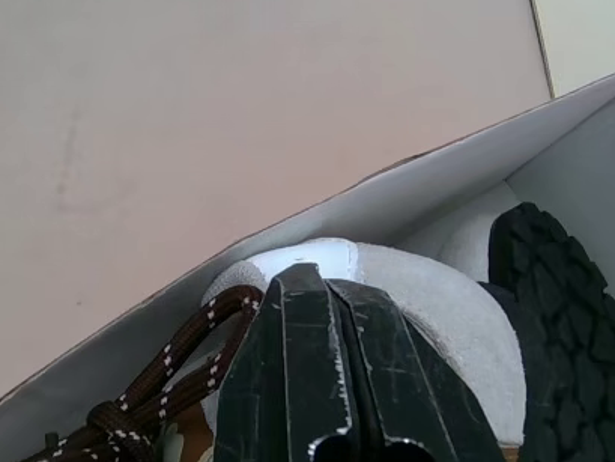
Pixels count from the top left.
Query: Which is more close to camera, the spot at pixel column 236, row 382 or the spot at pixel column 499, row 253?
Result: the spot at pixel column 236, row 382
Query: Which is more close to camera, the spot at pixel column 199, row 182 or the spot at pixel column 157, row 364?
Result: the spot at pixel column 157, row 364
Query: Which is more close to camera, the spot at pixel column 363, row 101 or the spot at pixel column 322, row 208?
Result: the spot at pixel column 322, row 208
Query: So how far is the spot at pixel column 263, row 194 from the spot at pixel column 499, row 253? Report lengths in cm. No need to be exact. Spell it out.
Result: seven centimetres
